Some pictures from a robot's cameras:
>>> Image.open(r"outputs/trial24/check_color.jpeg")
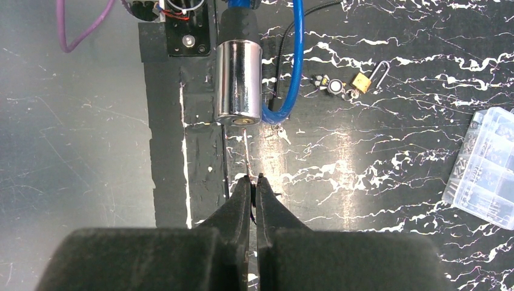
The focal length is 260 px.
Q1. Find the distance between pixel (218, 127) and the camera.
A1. 17.5 in

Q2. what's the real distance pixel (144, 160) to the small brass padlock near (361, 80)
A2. 15.7 in

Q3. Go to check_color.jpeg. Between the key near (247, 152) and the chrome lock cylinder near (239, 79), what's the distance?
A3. 12.6 in

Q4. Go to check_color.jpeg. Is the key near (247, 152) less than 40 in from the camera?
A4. yep

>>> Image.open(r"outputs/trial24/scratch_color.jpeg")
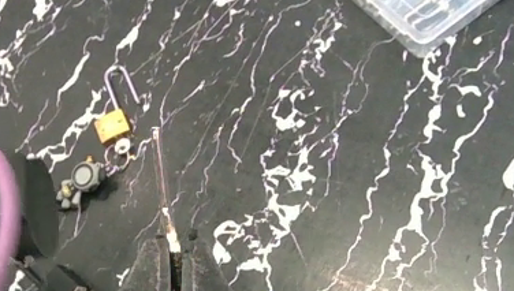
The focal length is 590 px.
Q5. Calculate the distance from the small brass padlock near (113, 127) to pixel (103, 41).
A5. 4.3 in

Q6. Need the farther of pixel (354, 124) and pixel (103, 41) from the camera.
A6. pixel (103, 41)

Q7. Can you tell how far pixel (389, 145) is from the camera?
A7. 19.9 in

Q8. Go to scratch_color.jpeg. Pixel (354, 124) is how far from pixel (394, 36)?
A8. 3.5 in

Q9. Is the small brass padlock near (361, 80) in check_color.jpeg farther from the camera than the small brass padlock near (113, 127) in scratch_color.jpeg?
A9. nope

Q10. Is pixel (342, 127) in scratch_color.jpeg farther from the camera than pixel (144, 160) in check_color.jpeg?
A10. yep

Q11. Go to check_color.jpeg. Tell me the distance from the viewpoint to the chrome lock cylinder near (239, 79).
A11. 5.1 in

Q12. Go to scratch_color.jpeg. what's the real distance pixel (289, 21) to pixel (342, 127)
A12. 4.8 in

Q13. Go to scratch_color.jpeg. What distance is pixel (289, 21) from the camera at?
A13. 22.5 in

